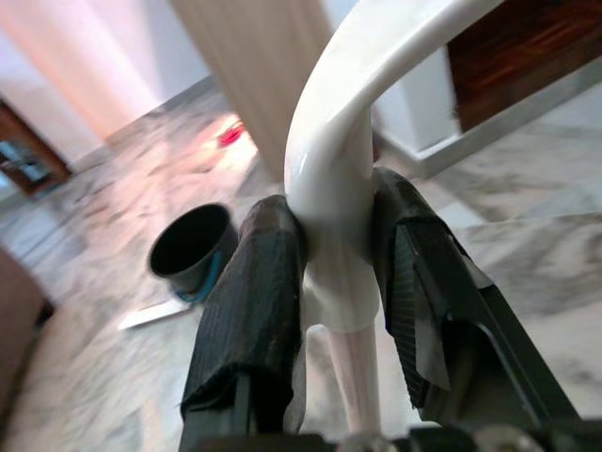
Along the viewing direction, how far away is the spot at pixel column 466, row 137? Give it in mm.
1236 millimetres.
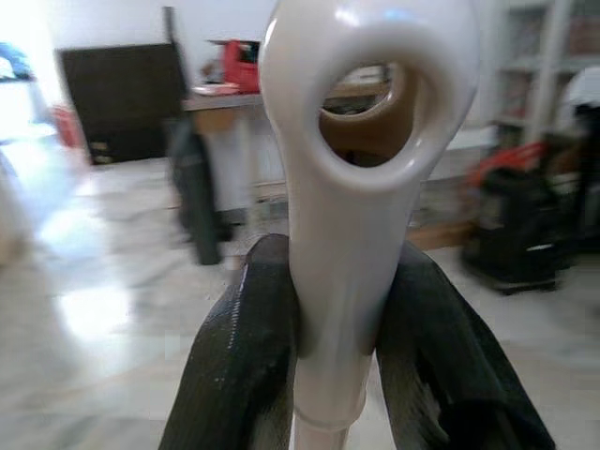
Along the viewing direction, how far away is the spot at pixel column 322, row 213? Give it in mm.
61 millimetres.
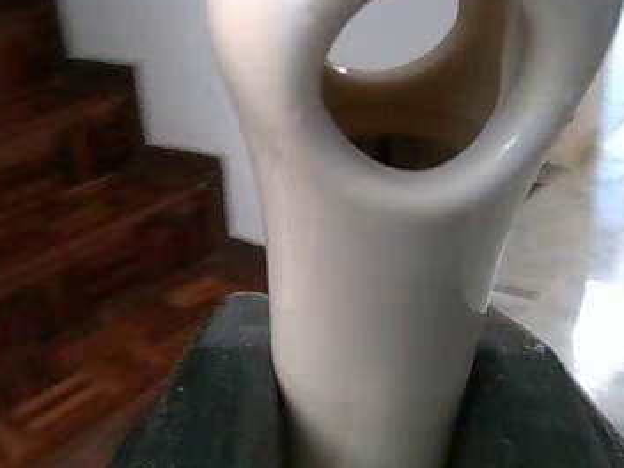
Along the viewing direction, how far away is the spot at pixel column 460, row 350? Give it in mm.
70 millimetres.
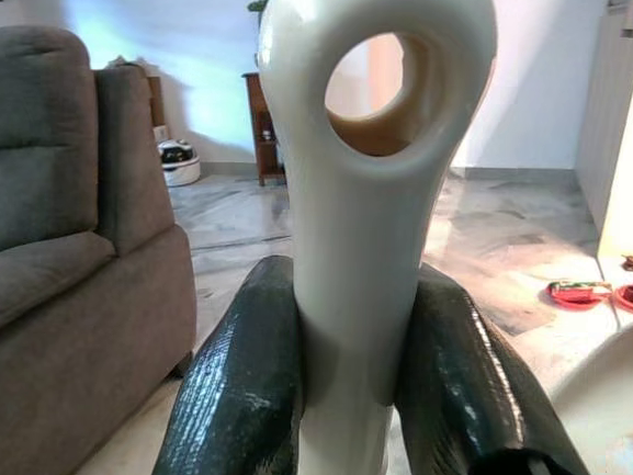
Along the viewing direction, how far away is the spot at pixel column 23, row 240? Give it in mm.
855 millimetres.
